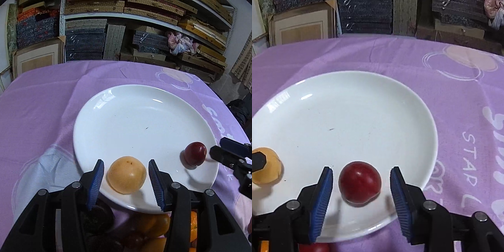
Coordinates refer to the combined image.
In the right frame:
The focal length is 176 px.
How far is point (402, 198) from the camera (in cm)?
8.6
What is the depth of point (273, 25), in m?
1.17
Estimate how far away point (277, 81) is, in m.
0.38
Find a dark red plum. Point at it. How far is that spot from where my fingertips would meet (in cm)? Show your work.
Where the fingertips would meet: at (361, 176), depth ≈ 12.9 cm
Dark red plum: at (359, 185), depth ≈ 14.7 cm
Ahead = object depth - fingertip depth = 14.7 - 12.9 = 1.8 cm
Right of the fingertips ≈ -0.2 cm
Down from the fingertips ≈ 1.3 cm
Straight-line distance = √(ahead² + right² + down²) = √(1.8² + (-0.2)² + 1.3²) = 2.2 cm
